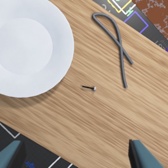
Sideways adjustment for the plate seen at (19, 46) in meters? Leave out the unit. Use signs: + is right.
-0.135
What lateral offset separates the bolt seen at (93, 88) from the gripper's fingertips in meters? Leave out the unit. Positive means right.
0.011
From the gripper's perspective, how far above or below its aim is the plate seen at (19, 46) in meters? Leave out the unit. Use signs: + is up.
0.007
